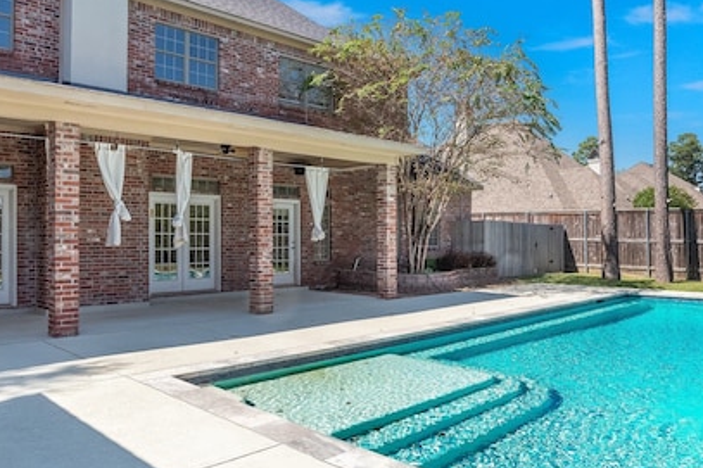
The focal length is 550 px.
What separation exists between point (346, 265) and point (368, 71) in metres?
5.19

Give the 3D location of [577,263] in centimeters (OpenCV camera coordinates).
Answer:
(839, 108, 2007)

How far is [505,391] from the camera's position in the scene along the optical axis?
608cm

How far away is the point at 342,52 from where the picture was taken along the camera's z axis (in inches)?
537

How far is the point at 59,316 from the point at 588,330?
29.3ft

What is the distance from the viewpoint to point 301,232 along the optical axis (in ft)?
48.0

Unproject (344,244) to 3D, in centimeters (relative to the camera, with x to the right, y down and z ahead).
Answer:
(-17, 29, 1547)

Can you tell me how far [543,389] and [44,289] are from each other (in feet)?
29.7

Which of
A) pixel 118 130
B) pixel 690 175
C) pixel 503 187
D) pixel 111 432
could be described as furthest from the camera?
pixel 690 175

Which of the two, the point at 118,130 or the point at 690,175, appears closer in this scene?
the point at 118,130

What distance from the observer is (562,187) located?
99.7 feet

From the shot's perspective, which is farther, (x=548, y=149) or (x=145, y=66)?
(x=548, y=149)

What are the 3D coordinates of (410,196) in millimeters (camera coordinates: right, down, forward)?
(1643, -1049, 15266)

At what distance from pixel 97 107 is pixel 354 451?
21.5 feet

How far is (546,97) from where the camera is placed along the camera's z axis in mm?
14238

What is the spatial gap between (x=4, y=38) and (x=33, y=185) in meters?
2.58

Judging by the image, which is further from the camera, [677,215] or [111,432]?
[677,215]

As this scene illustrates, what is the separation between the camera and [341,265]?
15403mm

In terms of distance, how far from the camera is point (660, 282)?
52.2ft

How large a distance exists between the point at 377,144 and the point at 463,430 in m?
7.49

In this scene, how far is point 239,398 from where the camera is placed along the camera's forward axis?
17.1 feet

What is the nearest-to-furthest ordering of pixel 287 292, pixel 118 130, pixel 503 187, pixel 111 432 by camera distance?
1. pixel 111 432
2. pixel 118 130
3. pixel 287 292
4. pixel 503 187

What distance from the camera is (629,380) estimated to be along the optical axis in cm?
671
